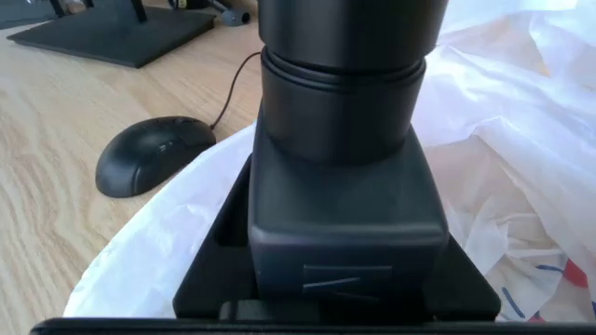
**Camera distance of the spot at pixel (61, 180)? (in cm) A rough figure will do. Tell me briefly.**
Somewhere near 23 cm.

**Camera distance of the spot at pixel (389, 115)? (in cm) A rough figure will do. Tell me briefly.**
Somewhere near 6 cm.

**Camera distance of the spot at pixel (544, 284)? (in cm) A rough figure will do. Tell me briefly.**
Somewhere near 14 cm.

